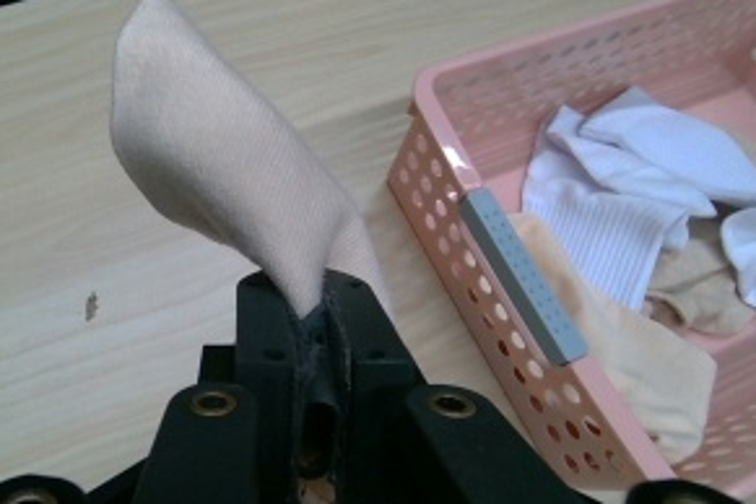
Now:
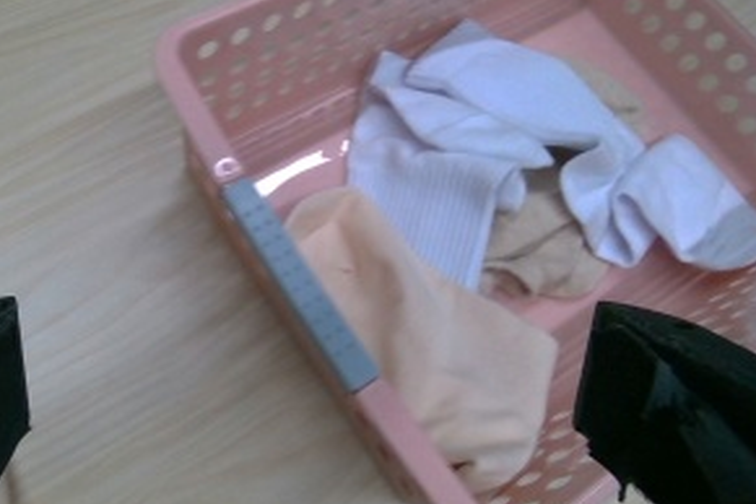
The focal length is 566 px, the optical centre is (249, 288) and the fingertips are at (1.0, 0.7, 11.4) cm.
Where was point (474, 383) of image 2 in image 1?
[644, 383]
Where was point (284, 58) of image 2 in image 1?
[489, 103]
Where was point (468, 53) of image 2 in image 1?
[638, 114]
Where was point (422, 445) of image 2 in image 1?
[623, 413]
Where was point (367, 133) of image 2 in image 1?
[542, 173]
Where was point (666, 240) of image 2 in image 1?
out of view
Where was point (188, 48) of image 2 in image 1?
[438, 84]
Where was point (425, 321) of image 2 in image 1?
[600, 329]
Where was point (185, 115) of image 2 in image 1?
[436, 135]
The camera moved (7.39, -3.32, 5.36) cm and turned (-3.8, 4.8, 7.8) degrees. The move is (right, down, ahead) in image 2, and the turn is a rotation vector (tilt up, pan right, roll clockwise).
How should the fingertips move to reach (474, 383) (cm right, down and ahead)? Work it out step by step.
Same point in image 1: (644, 383)
Lens distortion: small
Corrected for the turn = (644, 383) rotated by (3.8, -4.8, -7.8) degrees = (581, 293)
Disparity in x = 581 - 474 = 107 px
Pixels from centre = 581 - 249 = 332 px
Depth = (focal length * move right - pixels from centre * move ahead) / disparity = (566 * 7.39 - 332 * 5.36) / 107 = (4182.74 - 1779.52) / 107 = 2403.22 / 107 = 22.5 cm
Right of the camera = (x - centre x) * depth / focal length = (474 - 249) * 22.5 / 566 = 8.9 cm
Down from the camera = (y - centre y) * depth / focal length = (383 - 288) * 22.5 / 566 = 3.8 cm
Offset = (right, down, depth) - fingertips = (8.9, 3.8, 22.5) - (1.0, 0.7, 11.4) = (7.9, 3.1, 11.1) cm
If I closed now, would that point be between the fingertips? no
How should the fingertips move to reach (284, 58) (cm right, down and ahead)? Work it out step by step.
Same point in image 1: (489, 103)
Lens distortion: small
Corrected for the turn = (489, 103) rotated by (3.8, -4.8, -7.8) degrees = (411, 39)
Disparity in x = 411 - 284 = 127 px
Pixels from centre = 411 - 249 = 162 px
Depth = (focal length * move right - pixels from centre * move ahead) / disparity = (566 * 7.39 - 162 * 5.36) / 127 = (4182.74 - 868.32) / 127 = 3314.42 / 127 = 26.1 cm
Right of the camera = (x - centre x) * depth / focal length = (284 - 249) * 26.1 / 566 = 1.6 cm
Down from the camera = (y - centre y) * depth / focal length = (58 - 288) * 26.1 / 566 = -10.6 cm
Offset = (right, down, depth) - fingertips = (1.6, -10.6, 26.1) - (1.0, 0.7, 11.4) = (0.6, -11.3, 14.7) cm
If I closed now, would that point be between the fingertips? no
